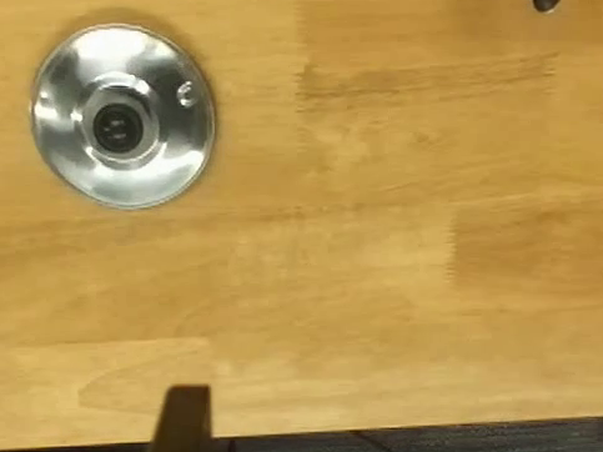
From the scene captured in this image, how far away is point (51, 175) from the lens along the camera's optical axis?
495mm

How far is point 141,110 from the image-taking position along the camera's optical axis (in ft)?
1.530

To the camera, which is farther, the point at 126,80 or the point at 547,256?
the point at 547,256

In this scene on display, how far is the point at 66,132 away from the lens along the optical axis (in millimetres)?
474

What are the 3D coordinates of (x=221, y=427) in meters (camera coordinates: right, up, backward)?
(-0.049, -0.123, -0.547)

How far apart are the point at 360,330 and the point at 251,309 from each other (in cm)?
6.4

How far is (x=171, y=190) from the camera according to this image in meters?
0.488

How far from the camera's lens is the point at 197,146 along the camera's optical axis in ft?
1.576

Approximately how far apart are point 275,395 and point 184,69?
7.81 inches

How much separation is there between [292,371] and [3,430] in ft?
0.595

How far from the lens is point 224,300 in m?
0.520

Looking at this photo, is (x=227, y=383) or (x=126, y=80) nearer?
(x=126, y=80)

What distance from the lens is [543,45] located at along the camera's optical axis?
476 millimetres

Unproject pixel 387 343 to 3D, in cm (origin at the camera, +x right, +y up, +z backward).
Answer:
(5.0, -6.9, -53.2)

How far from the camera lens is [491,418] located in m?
0.549

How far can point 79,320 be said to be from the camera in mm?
523

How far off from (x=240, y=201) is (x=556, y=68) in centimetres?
17.8

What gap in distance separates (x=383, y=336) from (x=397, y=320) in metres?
0.013

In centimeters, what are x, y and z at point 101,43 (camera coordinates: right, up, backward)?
(-9.9, 8.9, -46.2)

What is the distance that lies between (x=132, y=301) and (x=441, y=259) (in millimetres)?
176
